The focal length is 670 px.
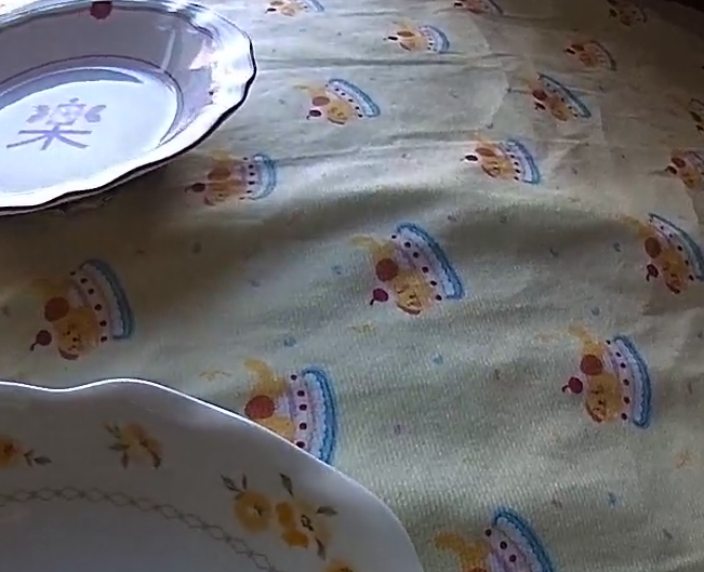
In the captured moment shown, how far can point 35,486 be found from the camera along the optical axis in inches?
6.15

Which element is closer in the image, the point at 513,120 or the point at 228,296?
the point at 228,296

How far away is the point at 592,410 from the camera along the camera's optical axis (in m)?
0.22

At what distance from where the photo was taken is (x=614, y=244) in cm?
26.6

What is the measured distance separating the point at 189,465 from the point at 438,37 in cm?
30.2

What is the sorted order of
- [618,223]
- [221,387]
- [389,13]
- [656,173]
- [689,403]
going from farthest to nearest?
[389,13] → [656,173] → [618,223] → [689,403] → [221,387]

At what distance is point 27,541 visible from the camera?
0.15 m

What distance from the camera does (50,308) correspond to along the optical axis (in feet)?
0.70

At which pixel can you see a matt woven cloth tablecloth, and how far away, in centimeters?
(618,245), 26.6 centimeters

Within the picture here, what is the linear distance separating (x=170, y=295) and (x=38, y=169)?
0.313ft

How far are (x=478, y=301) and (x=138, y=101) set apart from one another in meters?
0.18

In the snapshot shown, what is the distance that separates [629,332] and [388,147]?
5.07 inches

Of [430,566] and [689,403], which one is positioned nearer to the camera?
[430,566]

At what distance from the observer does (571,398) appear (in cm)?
21.9

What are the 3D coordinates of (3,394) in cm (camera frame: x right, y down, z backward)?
(-9.0, 2.5, -15.4)

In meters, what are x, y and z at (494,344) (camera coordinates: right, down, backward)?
(0.050, 0.019, -0.230)

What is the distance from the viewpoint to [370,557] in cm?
14.4

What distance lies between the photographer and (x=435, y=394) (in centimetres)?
21.3
